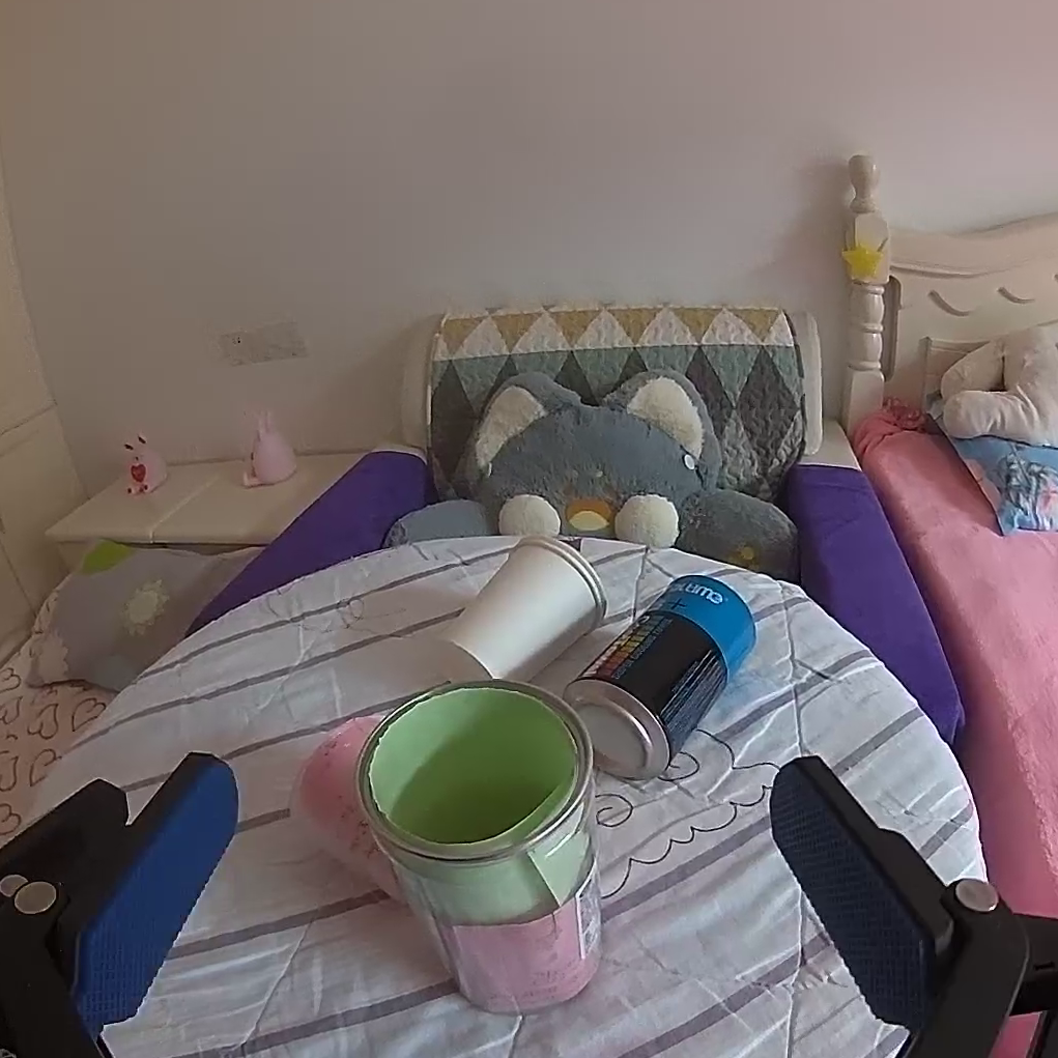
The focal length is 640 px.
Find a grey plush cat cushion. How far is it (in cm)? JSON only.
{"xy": [629, 466], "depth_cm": 93.2}
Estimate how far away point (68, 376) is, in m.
1.617
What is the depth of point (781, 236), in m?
0.967
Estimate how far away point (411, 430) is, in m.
1.169
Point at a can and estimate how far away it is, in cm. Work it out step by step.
Position in the image: (664, 673)
Edge pixels: (621, 634), (703, 715)
Size in pixels = √((703 − 621)² + (715 − 634)²) = 115 px
Physical size ≈ 5.9 cm
Depth = focal length × physical size ÷ size in pixels = 640 × 5.9 ÷ 115 = 32.8 cm
